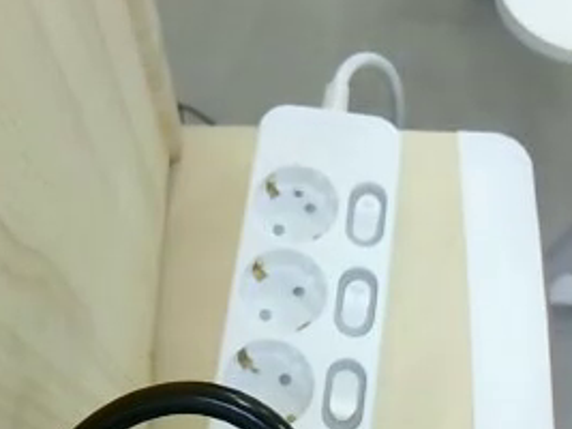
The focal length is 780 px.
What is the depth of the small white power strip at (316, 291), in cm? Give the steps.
Physical span ≈ 7.0 cm
Endpoints: (232, 282), (387, 300)
Span in the image = √((387 - 232)² + (300 - 282)²) = 156 px
Distance = focal length × physical span / span in the image = 780 × 7.0 / 156 = 35.0 cm
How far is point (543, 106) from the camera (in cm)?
154.4
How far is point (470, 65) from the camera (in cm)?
157.0
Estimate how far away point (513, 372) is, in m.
0.373
